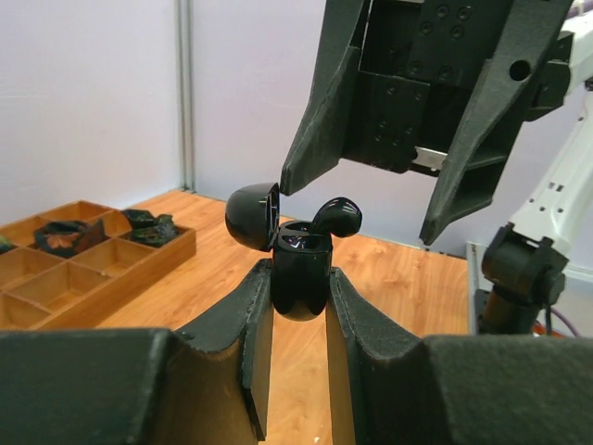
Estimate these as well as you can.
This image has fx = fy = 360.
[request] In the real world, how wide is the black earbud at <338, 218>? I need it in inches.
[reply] approx. 0.7 inches
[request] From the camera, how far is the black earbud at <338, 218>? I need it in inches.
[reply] approx. 5.3 inches
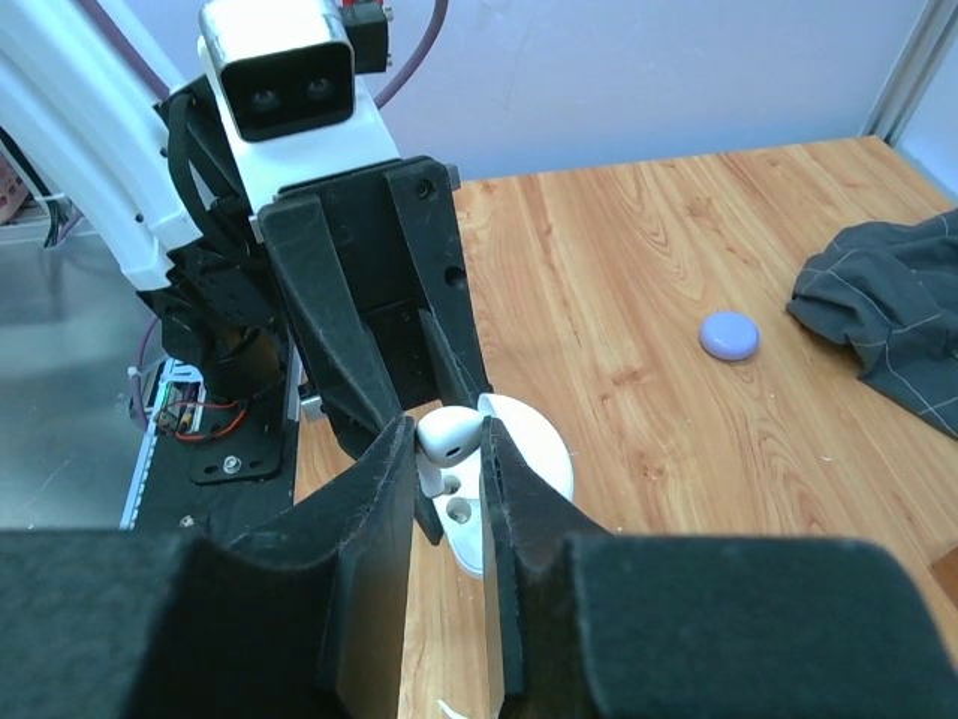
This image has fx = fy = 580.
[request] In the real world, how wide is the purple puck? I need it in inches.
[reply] approx. 1.9 inches
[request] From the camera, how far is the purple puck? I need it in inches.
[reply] approx. 19.8 inches
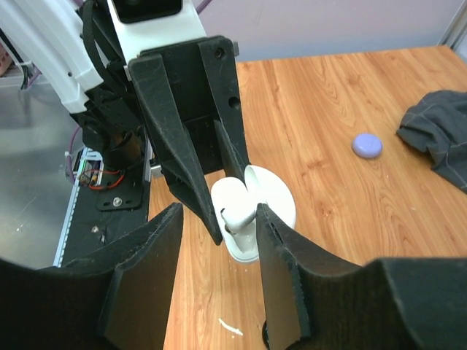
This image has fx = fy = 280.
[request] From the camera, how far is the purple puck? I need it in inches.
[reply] approx. 19.1 inches
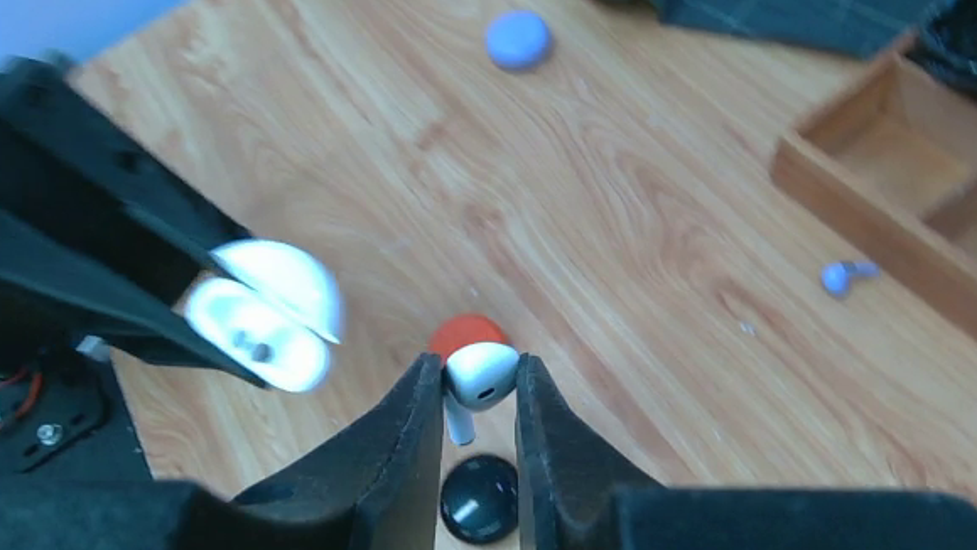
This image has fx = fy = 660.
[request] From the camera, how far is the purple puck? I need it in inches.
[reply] approx. 19.5 inches
